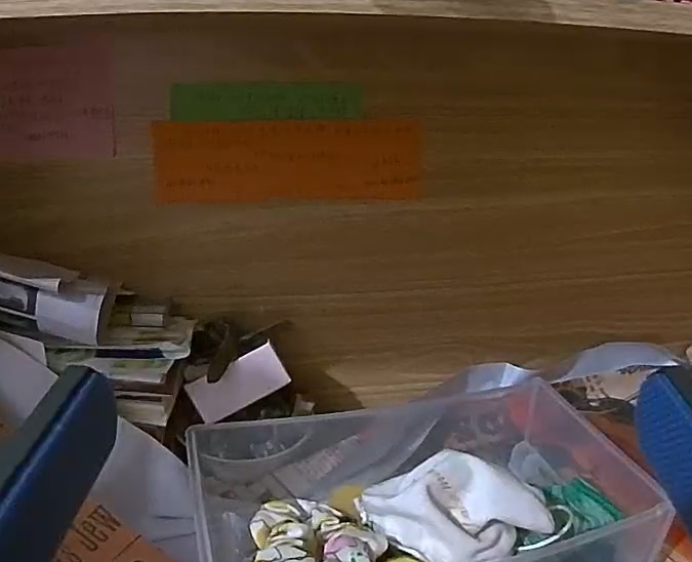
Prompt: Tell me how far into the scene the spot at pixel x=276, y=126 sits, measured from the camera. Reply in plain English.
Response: About 45.7 centimetres.

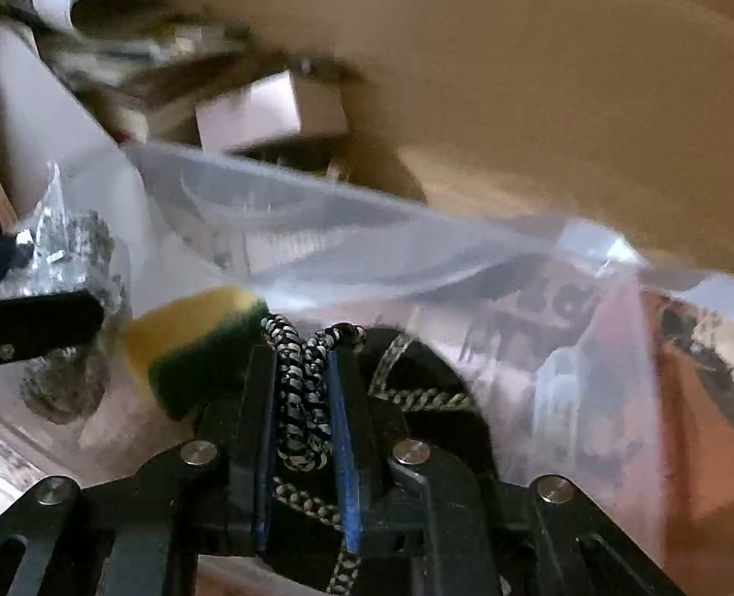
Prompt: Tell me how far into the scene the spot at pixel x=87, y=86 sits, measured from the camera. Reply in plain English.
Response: About 21.6 centimetres.

